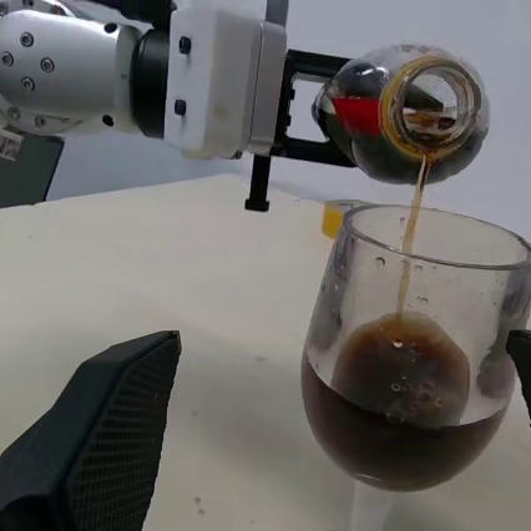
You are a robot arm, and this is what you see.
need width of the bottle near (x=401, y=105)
It's about 0.051 m across.
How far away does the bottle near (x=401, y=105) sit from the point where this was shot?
Roughly 0.157 m.
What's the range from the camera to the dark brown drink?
I'd estimate 0.144 m.
